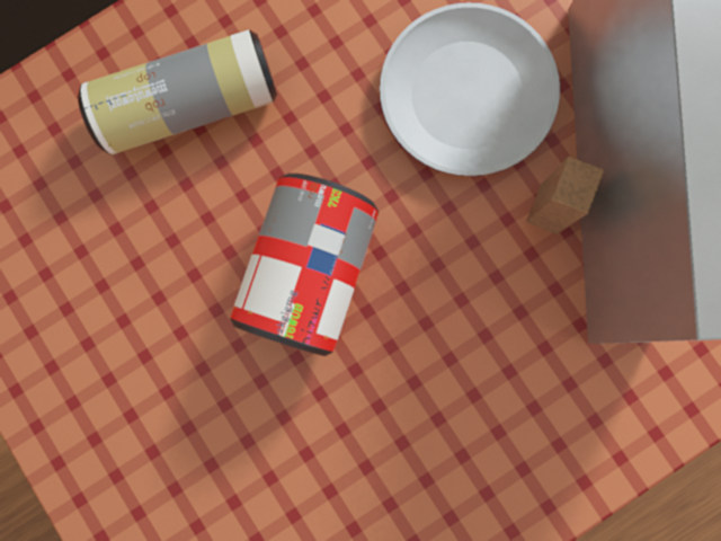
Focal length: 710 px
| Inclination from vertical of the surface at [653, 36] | 0° |
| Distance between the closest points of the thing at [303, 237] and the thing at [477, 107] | 5.1 cm |
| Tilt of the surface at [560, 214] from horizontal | 90° |
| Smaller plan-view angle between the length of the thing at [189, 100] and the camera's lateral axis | 18° |
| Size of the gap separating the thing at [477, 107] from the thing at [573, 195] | 2.2 cm |
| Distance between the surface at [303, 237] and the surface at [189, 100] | 13.4 cm |
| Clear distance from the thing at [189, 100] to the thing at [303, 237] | 6.1 cm |
